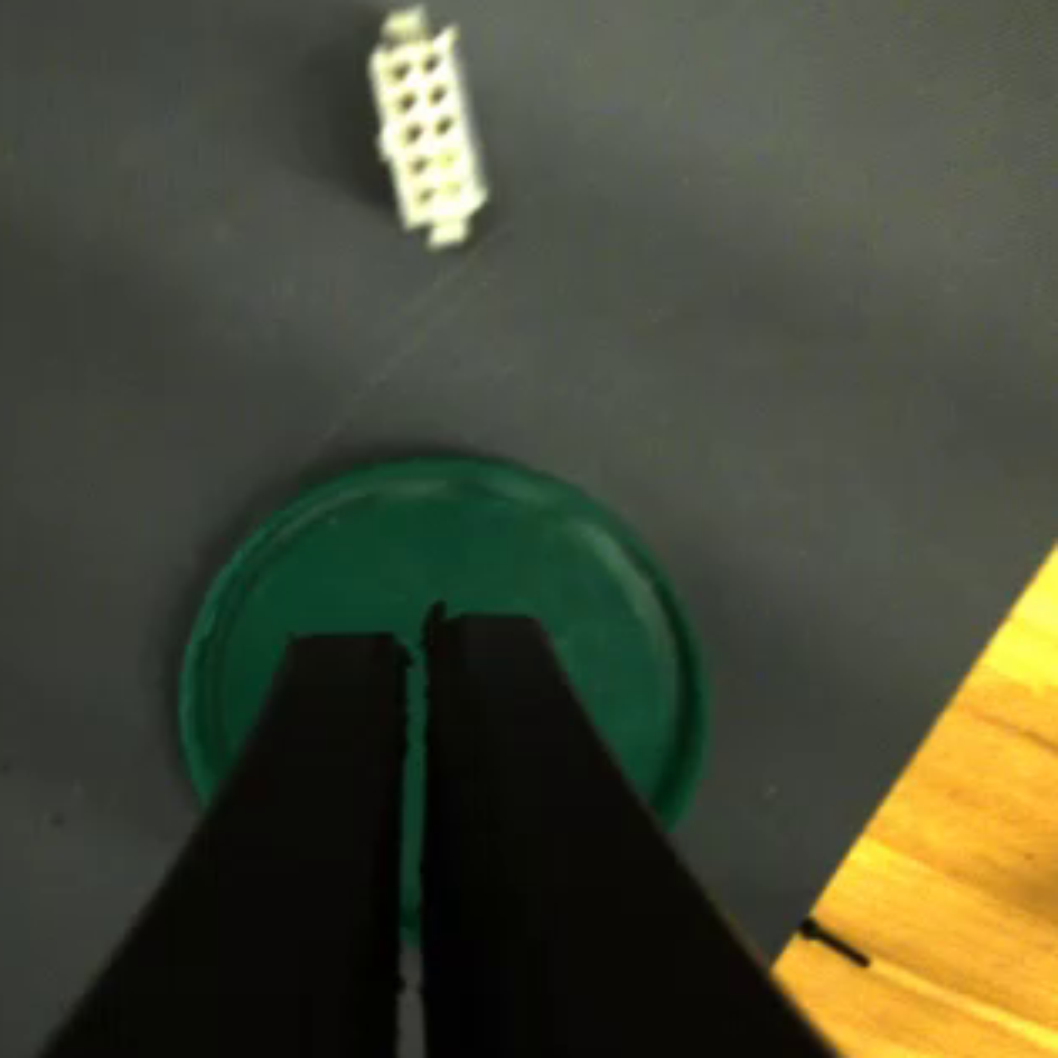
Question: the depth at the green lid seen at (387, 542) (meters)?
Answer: approx. 0.284 m

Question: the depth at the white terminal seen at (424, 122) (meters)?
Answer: approx. 0.260 m

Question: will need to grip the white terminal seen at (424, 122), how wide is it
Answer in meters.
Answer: approx. 0.011 m

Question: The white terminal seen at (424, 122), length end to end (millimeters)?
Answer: approx. 31 mm

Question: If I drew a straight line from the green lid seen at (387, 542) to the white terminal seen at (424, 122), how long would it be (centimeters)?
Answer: approx. 6.0 cm

